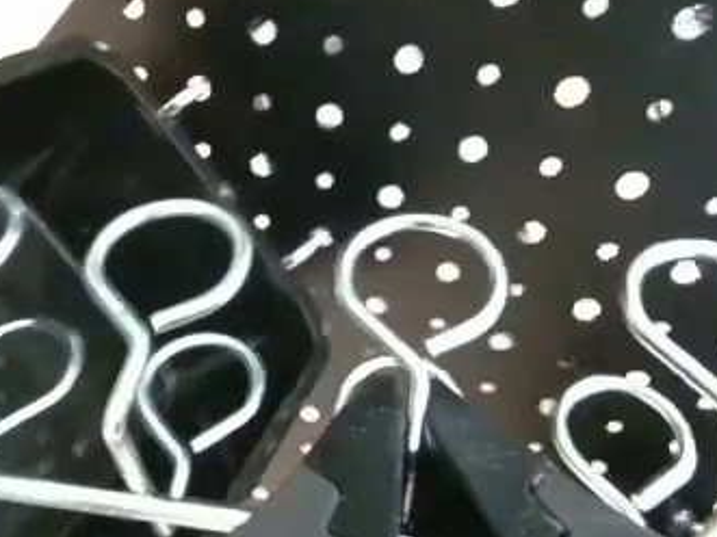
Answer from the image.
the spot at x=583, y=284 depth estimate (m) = 0.18
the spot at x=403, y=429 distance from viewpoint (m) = 0.08
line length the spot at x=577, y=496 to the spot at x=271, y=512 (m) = 0.03
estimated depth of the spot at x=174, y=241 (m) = 0.20
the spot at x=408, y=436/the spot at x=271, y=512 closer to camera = spot at x=271, y=512
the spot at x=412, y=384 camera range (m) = 0.10
